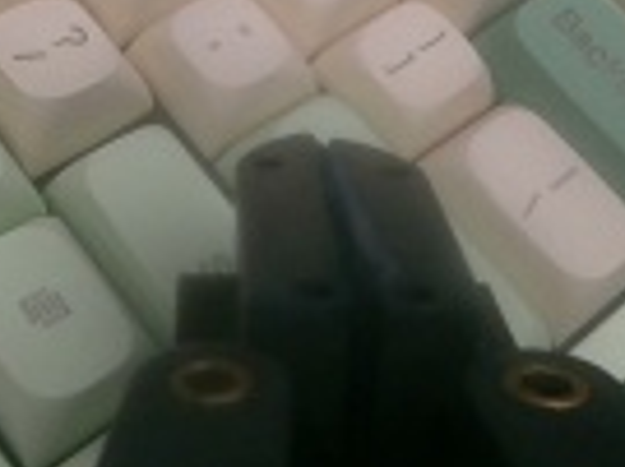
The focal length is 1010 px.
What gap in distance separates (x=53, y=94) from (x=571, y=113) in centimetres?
6.3

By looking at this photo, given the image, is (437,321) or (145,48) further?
(145,48)

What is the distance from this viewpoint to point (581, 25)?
0.13 meters

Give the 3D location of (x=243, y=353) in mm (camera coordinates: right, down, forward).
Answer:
(-5, 9, 72)

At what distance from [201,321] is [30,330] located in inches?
0.96

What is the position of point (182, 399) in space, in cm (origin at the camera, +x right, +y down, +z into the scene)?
(-0.9, 1.1, 6.9)

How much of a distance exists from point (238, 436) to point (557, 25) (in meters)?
0.08

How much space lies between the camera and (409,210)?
88 millimetres

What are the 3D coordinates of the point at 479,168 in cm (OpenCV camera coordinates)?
(1.9, -0.8, 12.1)

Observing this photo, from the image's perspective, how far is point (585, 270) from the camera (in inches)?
4.64

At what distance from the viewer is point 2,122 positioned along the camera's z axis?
0.11 meters

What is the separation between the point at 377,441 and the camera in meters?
0.08

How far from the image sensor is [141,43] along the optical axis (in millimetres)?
120

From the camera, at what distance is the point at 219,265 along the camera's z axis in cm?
10.0

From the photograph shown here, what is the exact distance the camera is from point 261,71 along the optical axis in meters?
0.12

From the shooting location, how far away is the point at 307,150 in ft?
0.32

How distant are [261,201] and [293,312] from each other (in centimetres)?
1.5

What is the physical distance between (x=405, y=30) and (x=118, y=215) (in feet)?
0.15

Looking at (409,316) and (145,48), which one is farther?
(145,48)

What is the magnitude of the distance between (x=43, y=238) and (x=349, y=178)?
33 millimetres

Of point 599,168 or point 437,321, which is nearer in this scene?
point 437,321
